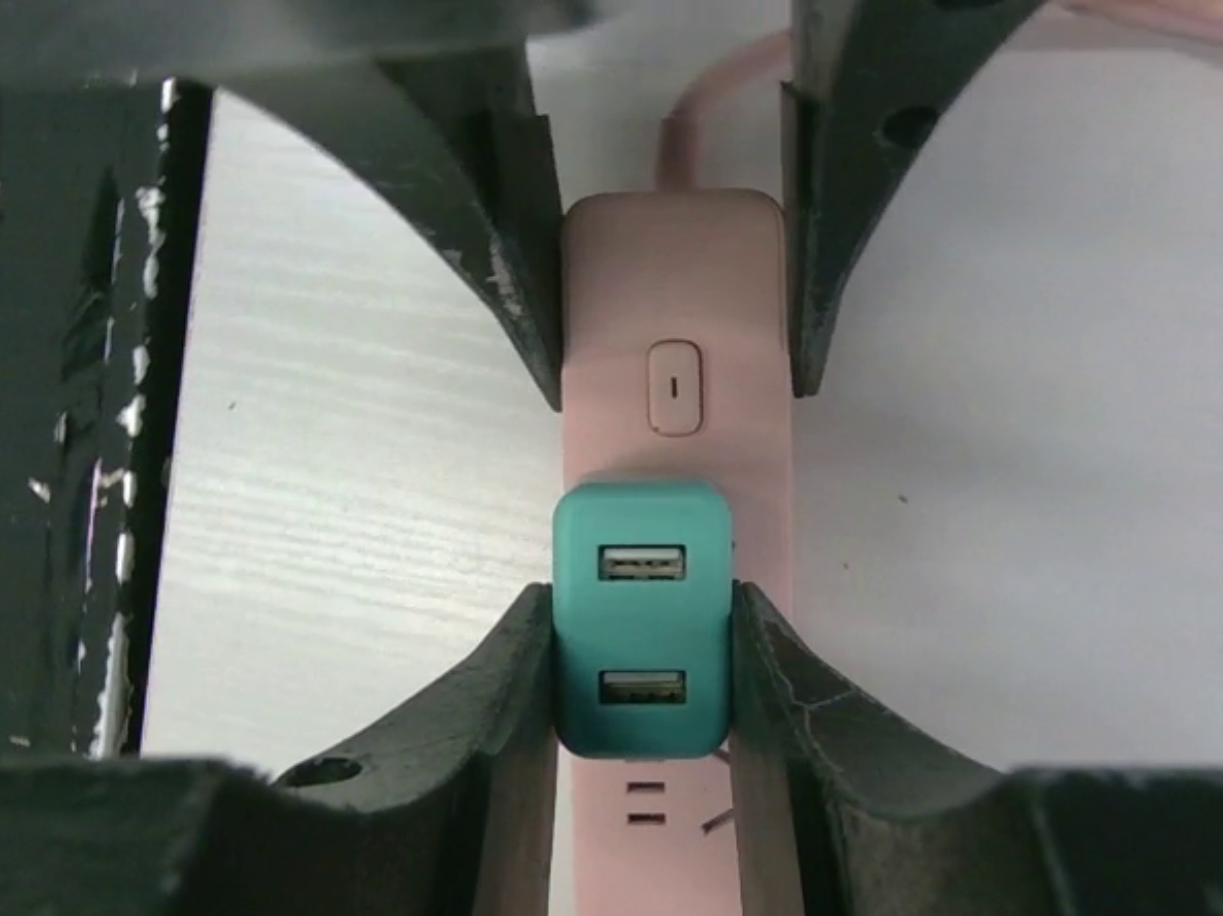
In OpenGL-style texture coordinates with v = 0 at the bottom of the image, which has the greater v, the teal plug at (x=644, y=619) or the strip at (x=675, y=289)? The strip.
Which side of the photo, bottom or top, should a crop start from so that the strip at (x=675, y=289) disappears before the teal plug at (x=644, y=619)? Top.
